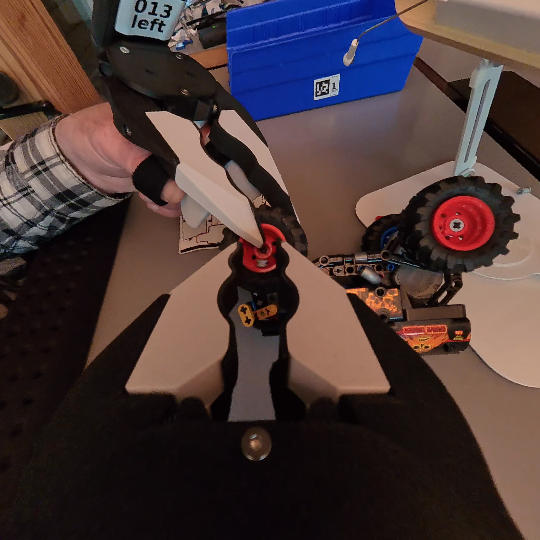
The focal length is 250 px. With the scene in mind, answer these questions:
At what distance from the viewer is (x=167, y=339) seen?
0.07m

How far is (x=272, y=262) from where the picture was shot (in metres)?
0.15

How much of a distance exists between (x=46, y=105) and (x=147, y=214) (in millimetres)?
364

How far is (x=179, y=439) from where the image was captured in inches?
1.93

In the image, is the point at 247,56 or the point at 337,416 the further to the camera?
the point at 247,56

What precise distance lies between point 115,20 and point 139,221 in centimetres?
22.5

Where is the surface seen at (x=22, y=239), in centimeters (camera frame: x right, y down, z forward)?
(-28.8, -3.6, 28.1)

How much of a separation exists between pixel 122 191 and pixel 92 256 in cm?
10.6

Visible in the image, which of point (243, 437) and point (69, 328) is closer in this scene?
point (243, 437)

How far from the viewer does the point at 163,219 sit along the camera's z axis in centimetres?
33.4

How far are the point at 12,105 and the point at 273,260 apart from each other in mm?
726

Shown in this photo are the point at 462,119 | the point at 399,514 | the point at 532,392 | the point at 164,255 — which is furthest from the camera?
the point at 462,119

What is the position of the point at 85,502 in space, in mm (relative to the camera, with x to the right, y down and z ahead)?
(-31, 38, 41)

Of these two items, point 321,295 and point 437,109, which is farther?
point 437,109

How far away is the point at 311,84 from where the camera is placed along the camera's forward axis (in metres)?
0.40

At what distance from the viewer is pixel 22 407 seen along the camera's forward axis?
0.670 ft

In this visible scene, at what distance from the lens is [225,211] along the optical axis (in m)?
0.15

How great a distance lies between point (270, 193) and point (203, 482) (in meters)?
0.16

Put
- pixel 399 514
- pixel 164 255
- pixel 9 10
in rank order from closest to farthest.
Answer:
pixel 399 514
pixel 164 255
pixel 9 10

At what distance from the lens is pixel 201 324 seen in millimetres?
80

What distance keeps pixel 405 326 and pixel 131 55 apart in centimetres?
24.7

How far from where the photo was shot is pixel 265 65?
36.3 centimetres

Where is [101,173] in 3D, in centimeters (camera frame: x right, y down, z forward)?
(-14.2, -8.2, 20.6)
